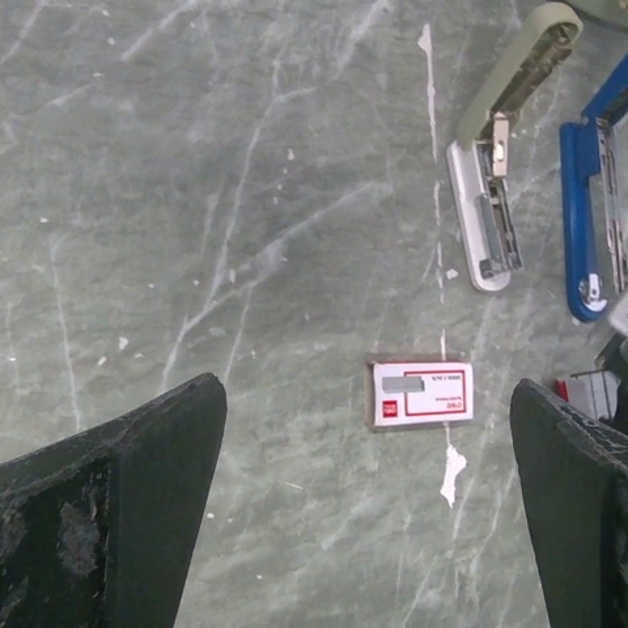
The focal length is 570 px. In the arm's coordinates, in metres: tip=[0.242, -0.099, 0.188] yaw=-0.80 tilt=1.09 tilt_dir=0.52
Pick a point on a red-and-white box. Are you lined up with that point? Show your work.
Red-and-white box: pixel (423, 389)
Spot straight below the gripper: (230, 390)
Offset right in the picture: about 0.112 m
Offset up in the picture: about 0.002 m
Picture right, in the arm's axes = (cos(yaw), sin(yaw)) = (cos(-0.80), sin(-0.80)) = (0.697, -0.717)
Picture up, in the arm's axes = (-sin(yaw), cos(yaw)) = (0.717, 0.697)
Move = offset right * picture right + offset up * picture up = 0.112 * (0.697, -0.717) + 0.002 * (0.717, 0.697) = (0.079, -0.079) m
Target = tip + move = (0.242, -0.099) + (0.079, -0.079) = (0.321, -0.178) m
Distance to move = sqrt(0.079^2 + (-0.079)^2) = 0.112 m
Lined up (within 0.02 m)? 0.112 >= 0.02, so no
